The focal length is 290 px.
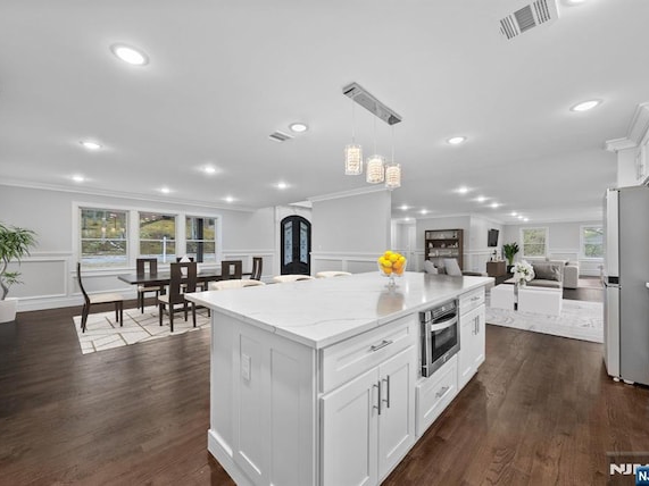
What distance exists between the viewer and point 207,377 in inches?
108

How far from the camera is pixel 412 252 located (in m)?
13.4

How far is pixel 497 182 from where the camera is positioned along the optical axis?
5.80 m

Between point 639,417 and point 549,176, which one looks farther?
point 549,176

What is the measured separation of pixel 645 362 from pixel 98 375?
501 centimetres

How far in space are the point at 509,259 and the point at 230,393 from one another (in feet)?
47.3

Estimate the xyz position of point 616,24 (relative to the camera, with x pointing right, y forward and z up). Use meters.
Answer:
(1.52, 1.58, 1.14)

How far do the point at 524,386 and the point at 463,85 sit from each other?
2627 millimetres

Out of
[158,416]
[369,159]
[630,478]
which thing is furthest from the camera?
[369,159]

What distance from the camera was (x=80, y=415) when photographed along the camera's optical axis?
6.89 ft

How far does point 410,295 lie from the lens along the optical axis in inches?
82.8

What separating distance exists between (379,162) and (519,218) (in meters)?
12.9

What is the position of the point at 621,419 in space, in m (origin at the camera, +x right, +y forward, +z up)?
(2.15, 2.20, -1.28)

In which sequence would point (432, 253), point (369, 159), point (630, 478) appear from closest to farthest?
1. point (630, 478)
2. point (369, 159)
3. point (432, 253)

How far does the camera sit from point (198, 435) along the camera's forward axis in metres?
1.93

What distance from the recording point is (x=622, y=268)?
2.79 m

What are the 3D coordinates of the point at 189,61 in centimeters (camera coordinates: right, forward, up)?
(-87, 185, 117)

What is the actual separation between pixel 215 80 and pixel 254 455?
7.74 ft

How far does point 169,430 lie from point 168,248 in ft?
19.8

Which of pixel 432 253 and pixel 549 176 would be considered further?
pixel 432 253

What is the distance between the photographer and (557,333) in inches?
168

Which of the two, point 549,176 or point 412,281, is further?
point 549,176

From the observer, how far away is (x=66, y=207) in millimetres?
5695
